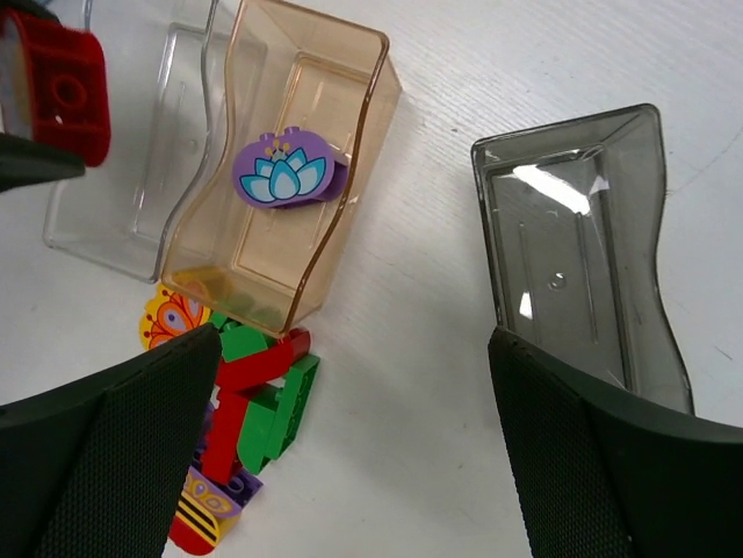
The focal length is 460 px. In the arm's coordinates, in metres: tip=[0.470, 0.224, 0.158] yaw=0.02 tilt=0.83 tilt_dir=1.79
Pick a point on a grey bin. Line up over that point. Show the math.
Grey bin: pixel (581, 256)
Spot straight below the gripper: (411, 294)
Error right in the image ≈ 0.101 m
Error up in the image ≈ 0.025 m
Image right, in the arm's axes = (cos(yaw), sin(yaw)) = (cos(0.02), sin(0.02)) = (1.000, 0.020)
Image up, in the arm's axes = (-sin(yaw), cos(yaw)) = (-0.020, 1.000)
Move = error right × image right + error up × image up = 0.101 × (1.000, 0.020) + 0.025 × (-0.020, 1.000) = (0.101, 0.027) m
New position = tip + move = (0.470, 0.224) + (0.101, 0.027) = (0.571, 0.251) m
Distance to move = √(0.101² + 0.027²) = 0.105 m
Already lined up (within 0.02 m)? 0.105 ≥ 0.02, so no
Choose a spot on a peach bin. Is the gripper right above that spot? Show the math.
Peach bin: pixel (304, 105)
Spot straight below the gripper: (411, 294)
Error right in the image ≈ -0.069 m
Error up in the image ≈ 0.120 m
Image right, in the arm's axes = (cos(yaw), sin(yaw)) = (cos(0.02), sin(0.02)) = (1.000, 0.020)
Image up, in the arm's axes = (-sin(yaw), cos(yaw)) = (-0.020, 1.000)
Move = error right × image right + error up × image up = -0.069 × (1.000, 0.020) + 0.120 × (-0.020, 1.000) = (-0.071, 0.119) m
New position = tip + move = (0.470, 0.224) + (-0.071, 0.119) = (0.399, 0.343) m
Distance to move = √((-0.071)² + 0.119²) = 0.139 m
Lined up (within 0.02 m)? 0.139 ≥ 0.02, so no
